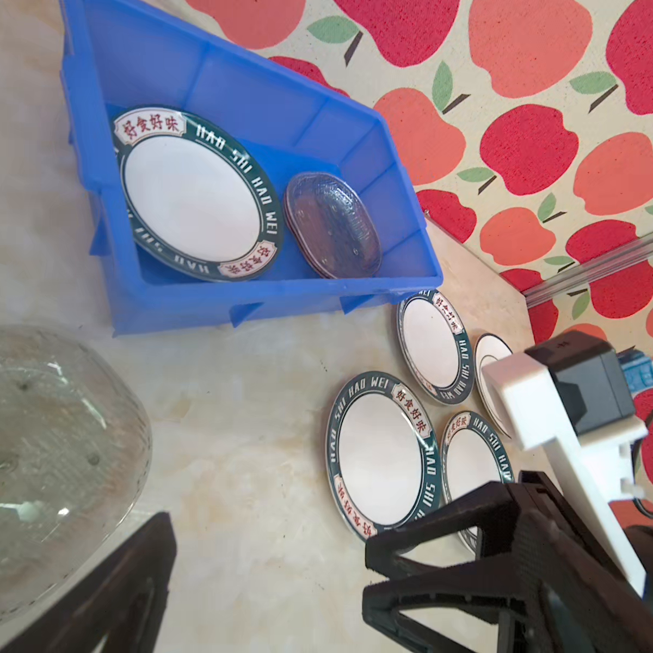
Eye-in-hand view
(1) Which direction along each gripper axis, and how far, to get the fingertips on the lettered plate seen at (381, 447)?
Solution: Right 4.5 cm, down 23.2 cm, forward 26.1 cm
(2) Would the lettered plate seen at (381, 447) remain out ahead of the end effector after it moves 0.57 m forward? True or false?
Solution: False
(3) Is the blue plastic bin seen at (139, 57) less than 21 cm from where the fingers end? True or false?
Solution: False
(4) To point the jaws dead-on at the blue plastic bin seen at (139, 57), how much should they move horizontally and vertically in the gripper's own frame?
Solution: Left 17.9 cm, up 13.7 cm
